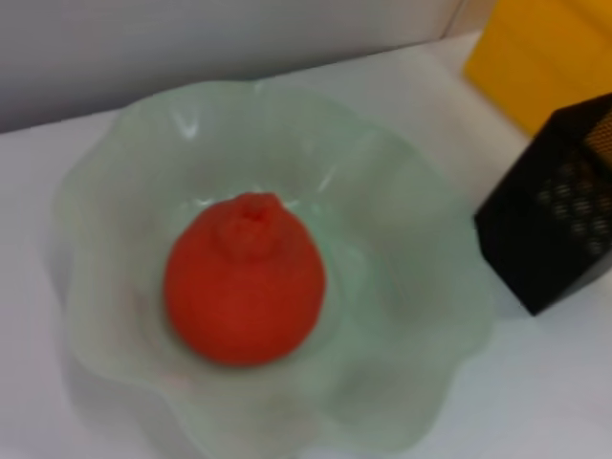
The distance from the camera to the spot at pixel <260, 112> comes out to 13.2 inches.
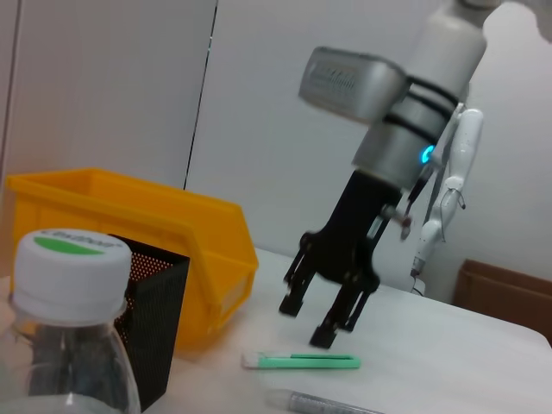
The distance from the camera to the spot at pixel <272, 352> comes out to 20.1 inches.
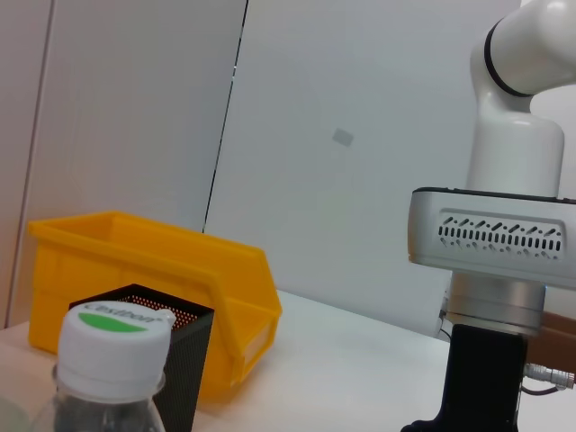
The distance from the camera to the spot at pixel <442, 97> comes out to 31.4 inches.
